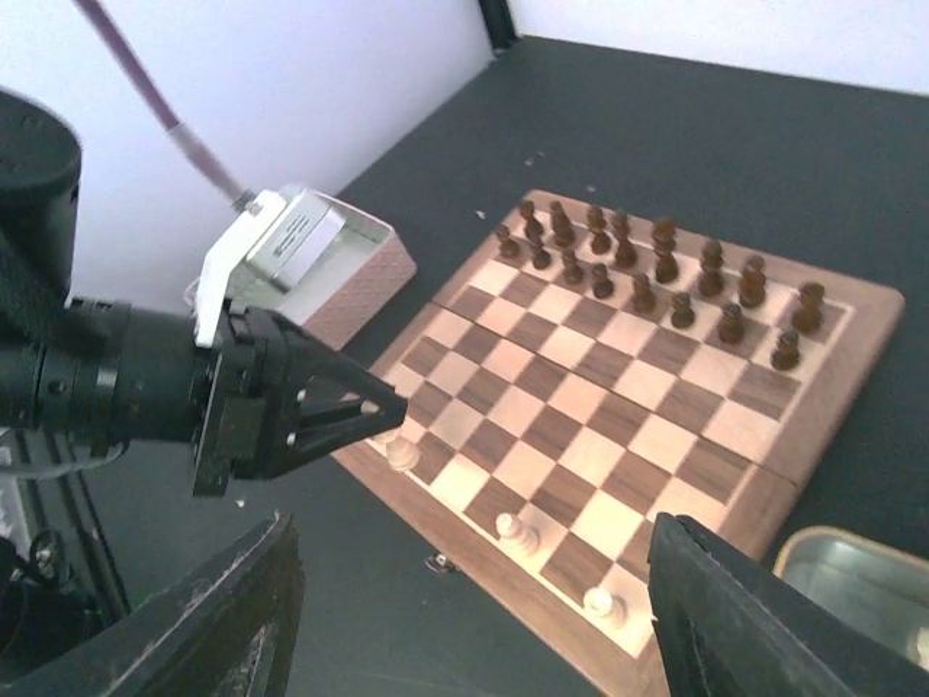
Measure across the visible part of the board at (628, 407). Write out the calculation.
Actual size ≈ 28.9 cm
Opposite edges: (448, 281), (785, 516)
Size in pixels = √((785 - 448)² + (516 - 281)²) = 411 px
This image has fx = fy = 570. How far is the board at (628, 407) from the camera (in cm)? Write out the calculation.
Distance from the camera = focal length · actual size / size in pixels = 570 · 28.9 / 411 = 40.1 cm
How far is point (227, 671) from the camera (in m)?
0.07
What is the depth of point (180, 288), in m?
0.67
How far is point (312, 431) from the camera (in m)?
0.28
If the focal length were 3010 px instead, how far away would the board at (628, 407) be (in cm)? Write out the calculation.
Distance from the camera = focal length · actual size / size in pixels = 3010 · 28.9 / 411 = 211.7 cm
